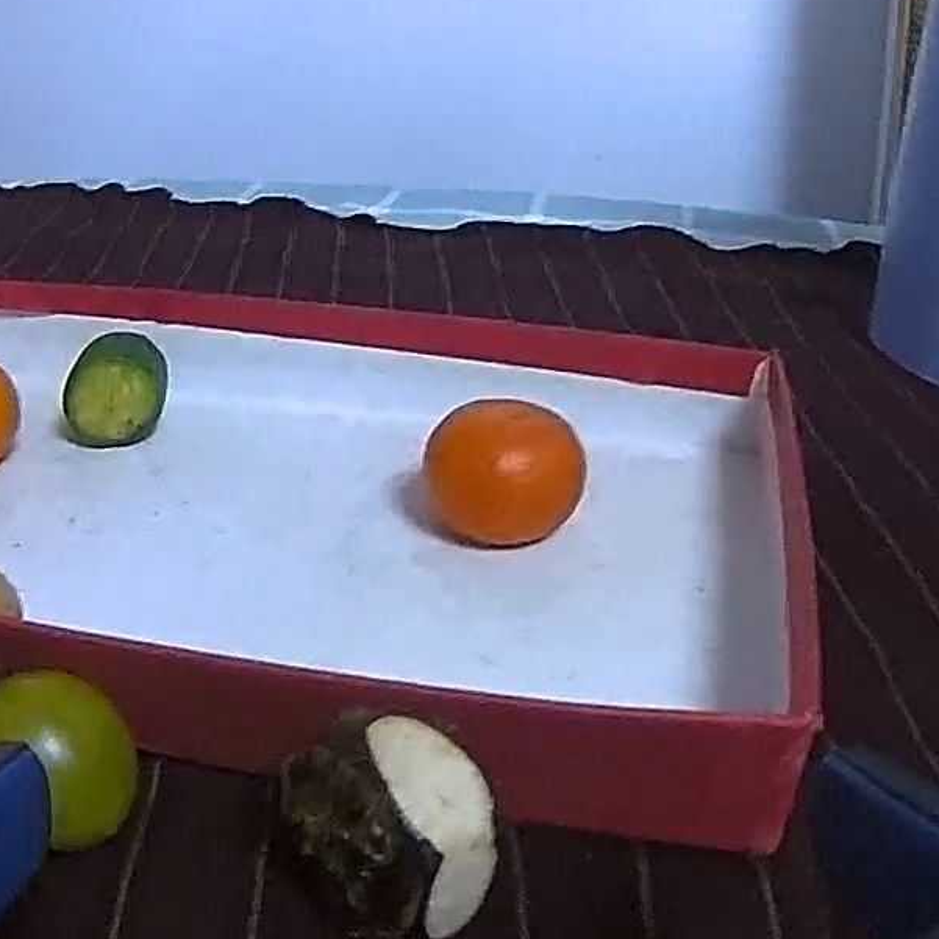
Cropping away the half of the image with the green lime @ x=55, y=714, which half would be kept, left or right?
Right
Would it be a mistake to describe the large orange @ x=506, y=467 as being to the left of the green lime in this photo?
Yes
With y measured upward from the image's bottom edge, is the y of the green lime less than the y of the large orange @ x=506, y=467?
Yes
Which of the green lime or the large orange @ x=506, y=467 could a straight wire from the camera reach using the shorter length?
The green lime
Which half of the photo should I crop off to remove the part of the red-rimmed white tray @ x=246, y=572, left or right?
Left
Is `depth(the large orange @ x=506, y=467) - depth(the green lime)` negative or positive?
Positive
